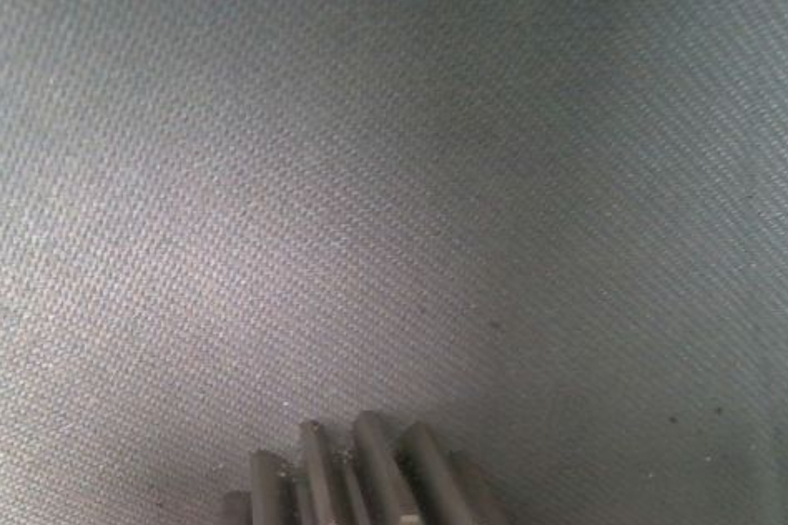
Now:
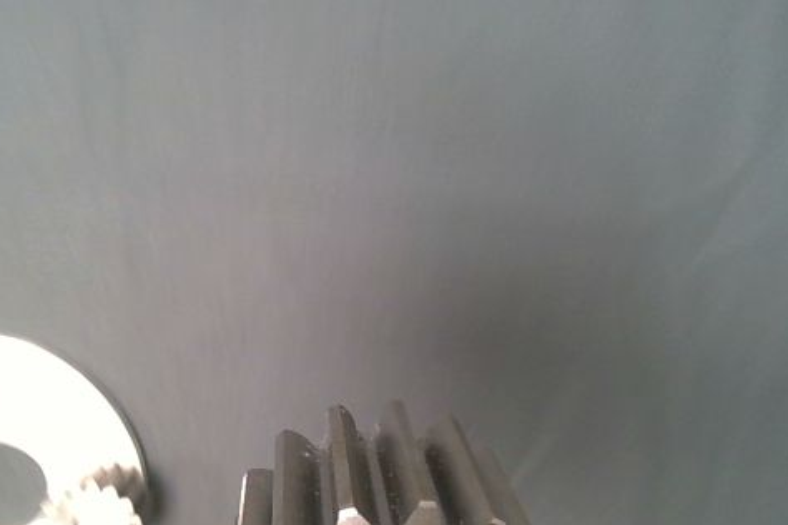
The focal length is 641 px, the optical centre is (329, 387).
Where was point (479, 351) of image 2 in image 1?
[329, 405]
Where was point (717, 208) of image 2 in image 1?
out of view
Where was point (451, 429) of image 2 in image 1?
on the gripper
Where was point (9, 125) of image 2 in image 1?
out of view
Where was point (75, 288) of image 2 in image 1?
out of view
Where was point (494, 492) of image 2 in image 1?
on the gripper
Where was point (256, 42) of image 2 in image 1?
out of view
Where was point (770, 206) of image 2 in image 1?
out of view
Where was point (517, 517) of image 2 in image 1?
on the gripper
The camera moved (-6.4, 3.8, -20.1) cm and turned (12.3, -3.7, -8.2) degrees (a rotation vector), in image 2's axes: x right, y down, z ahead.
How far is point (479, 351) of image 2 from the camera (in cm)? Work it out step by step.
Match in image 1: (329, 405)
Lens distortion: small
With the camera's turn undone = (329, 405) rotated by (-12.3, 3.7, 8.2) degrees = (358, 548)
Shift in y = 548 − 351 = 197 px
Pixels from centre = 548 − 387 = 161 px
Depth = (focal length × move down − pixels from centre × move ahead) / shift = (641 × 3.8 − 161 × (-20.1)) / 197 = (2435.8 − (-3236.1)) / 197 = 5671.9 / 197 = 28.8 cm
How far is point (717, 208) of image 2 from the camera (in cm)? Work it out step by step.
Match in image 1: out of view, so can't triangulate
Estimated depth ≈ 27.3 cm
